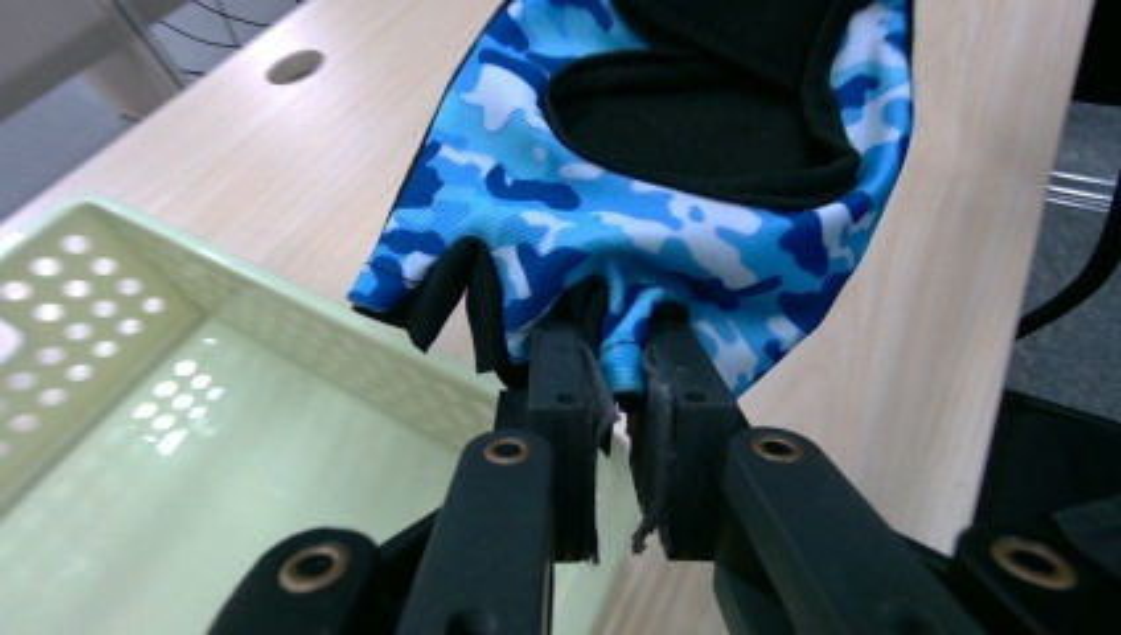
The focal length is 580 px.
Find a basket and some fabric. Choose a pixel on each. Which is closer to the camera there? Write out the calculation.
Basket: pixel (228, 419), depth: about 27.2 cm
Fabric: pixel (527, 223), depth: about 9.1 cm
Compare the depths: 9.1 < 27.2
Closer: fabric
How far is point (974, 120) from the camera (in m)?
0.308
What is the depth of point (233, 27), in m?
1.339
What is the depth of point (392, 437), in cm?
25.3
